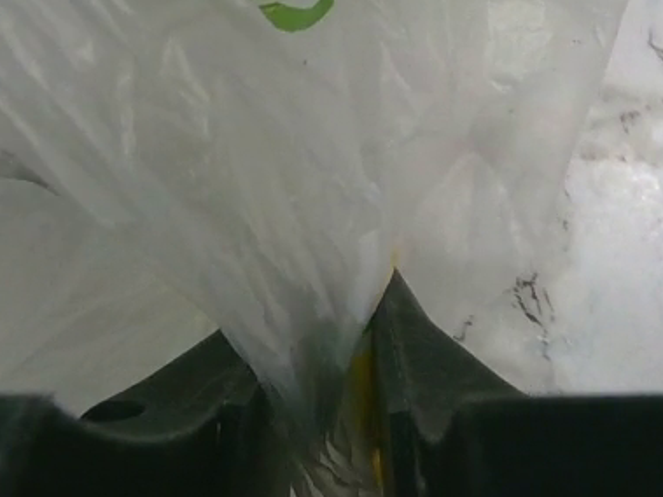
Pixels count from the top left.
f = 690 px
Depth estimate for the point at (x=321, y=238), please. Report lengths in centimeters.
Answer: 17.2
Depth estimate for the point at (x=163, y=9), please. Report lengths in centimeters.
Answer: 17.8
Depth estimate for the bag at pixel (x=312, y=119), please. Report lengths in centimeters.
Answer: 17.7
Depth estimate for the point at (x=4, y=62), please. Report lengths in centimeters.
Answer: 18.5
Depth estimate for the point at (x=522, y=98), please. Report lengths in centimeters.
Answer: 17.4
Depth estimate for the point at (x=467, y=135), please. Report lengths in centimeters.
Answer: 17.6
